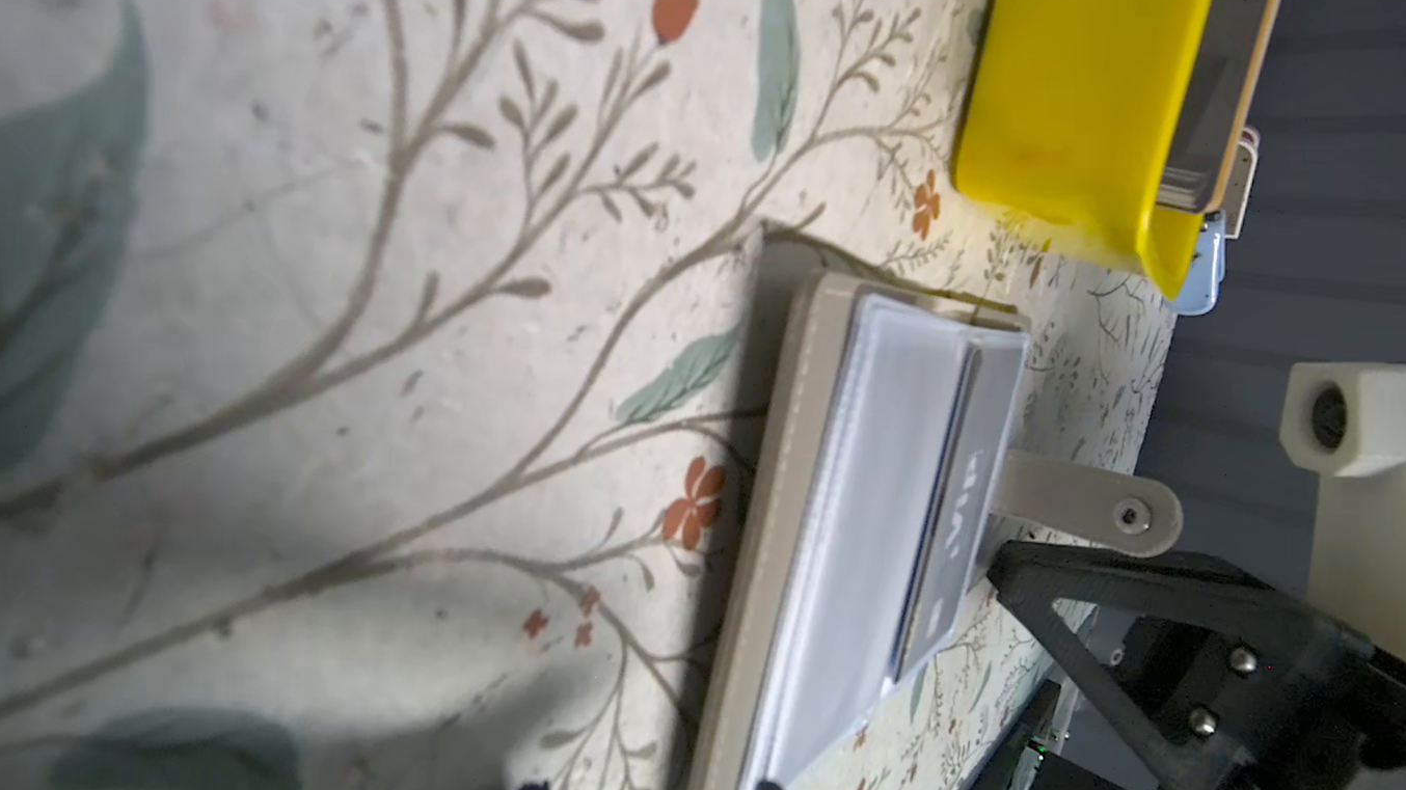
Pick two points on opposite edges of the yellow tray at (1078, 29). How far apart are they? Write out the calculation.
True span: about 4.0 cm
Opposite edges: (990, 17), (1197, 47)
Span in the image = sqrt((1197 - 990)^2 + (47 - 17)^2) = 209 px
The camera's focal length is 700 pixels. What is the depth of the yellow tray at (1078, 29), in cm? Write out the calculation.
Depth = focal length * true span / span in the image = 700 * 4.0 / 209 = 13.4 cm
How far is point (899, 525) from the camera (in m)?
0.16
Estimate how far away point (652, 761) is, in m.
0.12
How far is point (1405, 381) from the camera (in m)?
0.20
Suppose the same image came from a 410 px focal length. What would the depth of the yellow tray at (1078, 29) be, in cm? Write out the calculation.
Depth = focal length * true span / span in the image = 410 * 4.0 / 209 = 7.8 cm
